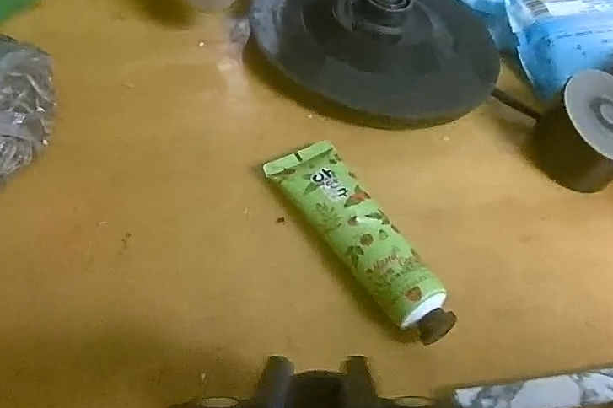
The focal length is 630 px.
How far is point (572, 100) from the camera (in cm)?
28.1
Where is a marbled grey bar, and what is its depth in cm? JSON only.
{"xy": [565, 394], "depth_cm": 22.4}
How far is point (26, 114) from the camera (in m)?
0.247
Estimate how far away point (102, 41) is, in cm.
30.0
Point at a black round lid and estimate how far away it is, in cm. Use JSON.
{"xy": [375, 48], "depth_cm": 30.3}
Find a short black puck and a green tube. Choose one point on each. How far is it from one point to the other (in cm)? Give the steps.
Short black puck: pixel (594, 132), depth ≈ 27.6 cm
Green tube: pixel (358, 242), depth ≈ 23.5 cm
Gap across the image ≈ 12.6 cm
Depth gap = 27.6 - 23.5 = 4.1 cm
Straight-line distance = sqrt(gap across the image^2 + depth gap^2) = sqrt(12.6^2 + 4.1^2) = 13.3 cm
